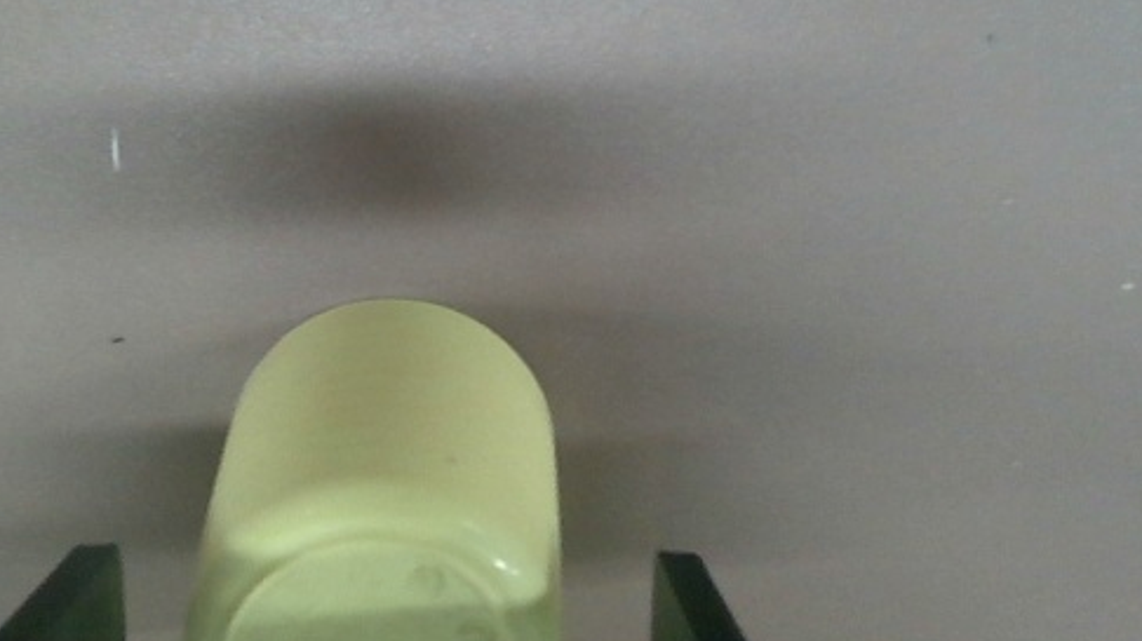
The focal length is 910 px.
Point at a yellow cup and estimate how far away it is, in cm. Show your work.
Location: (374, 625)
Edge pixels: (200, 551), (558, 551)
Apparent span = 558 − 200 = 358 px
Actual span ≈ 5.5 cm
Depth = focal length × actual span / apparent span = 910 × 5.5 / 358 = 14.0 cm
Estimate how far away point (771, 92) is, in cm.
20.3
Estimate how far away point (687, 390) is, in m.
0.214
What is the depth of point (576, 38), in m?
0.200
